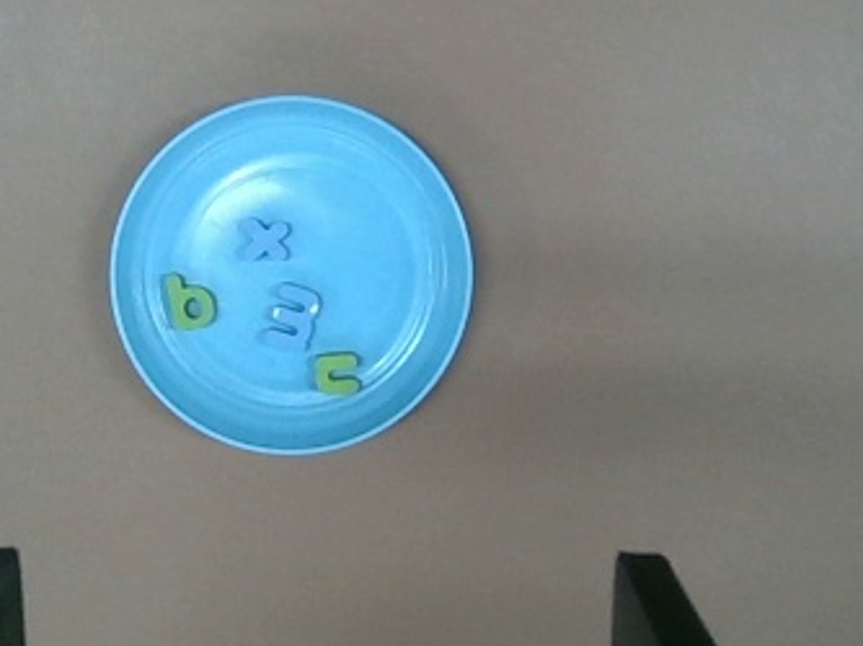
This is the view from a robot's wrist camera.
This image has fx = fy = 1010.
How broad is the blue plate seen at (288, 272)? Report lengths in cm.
Side to side, the width of the blue plate seen at (288, 272) is about 19.9 centimetres.
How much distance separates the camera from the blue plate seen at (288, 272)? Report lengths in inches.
The blue plate seen at (288, 272) has a depth from the camera of 22.6 inches.
